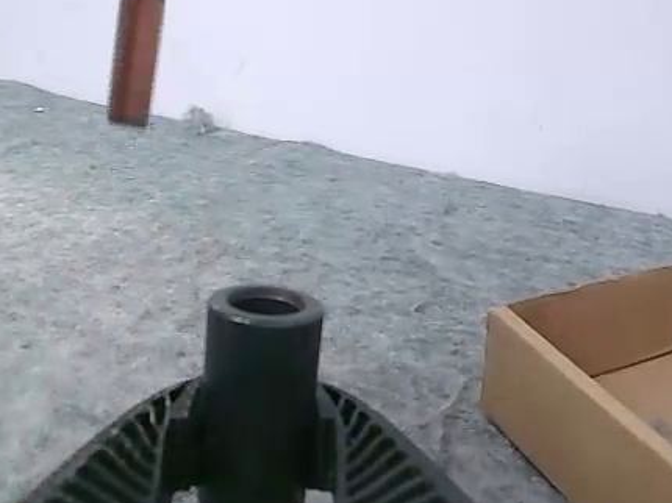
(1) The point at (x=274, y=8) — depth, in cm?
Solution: 46.3
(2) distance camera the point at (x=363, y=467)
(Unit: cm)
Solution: 10.4
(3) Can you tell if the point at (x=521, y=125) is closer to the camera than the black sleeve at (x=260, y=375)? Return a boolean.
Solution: false
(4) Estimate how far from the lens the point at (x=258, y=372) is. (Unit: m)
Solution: 0.111
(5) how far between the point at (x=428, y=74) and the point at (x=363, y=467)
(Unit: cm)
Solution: 36.5
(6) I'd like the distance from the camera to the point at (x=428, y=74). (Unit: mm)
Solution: 437
